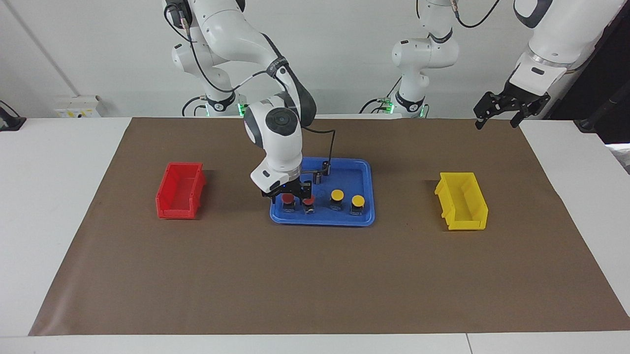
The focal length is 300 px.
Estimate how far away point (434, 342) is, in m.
0.773
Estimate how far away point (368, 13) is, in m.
1.522
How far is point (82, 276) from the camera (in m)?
0.860
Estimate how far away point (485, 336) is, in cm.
78.7
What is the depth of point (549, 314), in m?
0.824
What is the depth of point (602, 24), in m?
0.488
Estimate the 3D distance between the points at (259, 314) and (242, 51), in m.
0.677
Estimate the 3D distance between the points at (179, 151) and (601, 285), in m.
1.423
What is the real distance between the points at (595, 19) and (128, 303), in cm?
117.5
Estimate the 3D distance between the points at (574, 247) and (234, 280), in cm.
104.6
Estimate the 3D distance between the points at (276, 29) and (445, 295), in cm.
143.2
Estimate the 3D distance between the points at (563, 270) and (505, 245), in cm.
16.7
